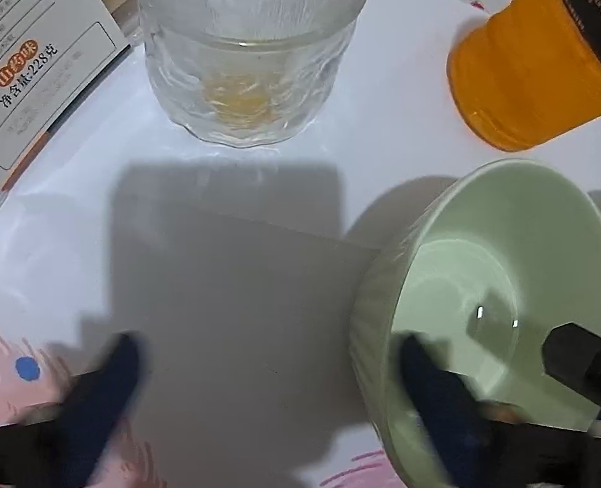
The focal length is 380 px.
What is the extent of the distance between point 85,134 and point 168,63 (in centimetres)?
5.9

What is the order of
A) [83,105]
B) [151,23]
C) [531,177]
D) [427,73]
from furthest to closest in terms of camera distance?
[427,73] > [83,105] > [531,177] > [151,23]

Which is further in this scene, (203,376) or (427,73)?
(427,73)

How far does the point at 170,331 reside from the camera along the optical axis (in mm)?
138

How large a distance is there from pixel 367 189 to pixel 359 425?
3.95 inches

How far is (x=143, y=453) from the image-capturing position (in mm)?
132

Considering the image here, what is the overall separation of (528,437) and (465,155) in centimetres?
13.6

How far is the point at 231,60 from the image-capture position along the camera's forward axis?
0.308ft

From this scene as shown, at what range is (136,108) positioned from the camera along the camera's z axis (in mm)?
139

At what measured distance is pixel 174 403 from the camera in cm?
13.6

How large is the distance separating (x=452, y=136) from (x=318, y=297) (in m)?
0.098

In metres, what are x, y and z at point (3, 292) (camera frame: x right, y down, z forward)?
(-0.123, 0.021, 0.124)

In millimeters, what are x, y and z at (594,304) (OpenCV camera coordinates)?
(122, 26, 122)

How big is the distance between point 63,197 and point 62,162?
0.015m

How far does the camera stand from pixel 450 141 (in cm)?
16.6

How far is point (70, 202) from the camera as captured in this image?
132 mm

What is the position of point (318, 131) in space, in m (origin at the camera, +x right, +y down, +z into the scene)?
(0.008, -0.046, 0.153)

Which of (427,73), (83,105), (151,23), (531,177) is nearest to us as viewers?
(151,23)

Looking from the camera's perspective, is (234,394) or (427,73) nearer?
(234,394)

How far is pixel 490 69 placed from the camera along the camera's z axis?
0.140 metres

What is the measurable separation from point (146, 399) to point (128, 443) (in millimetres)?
23

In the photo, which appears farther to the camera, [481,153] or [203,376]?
[481,153]

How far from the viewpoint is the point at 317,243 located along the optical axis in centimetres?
15.1
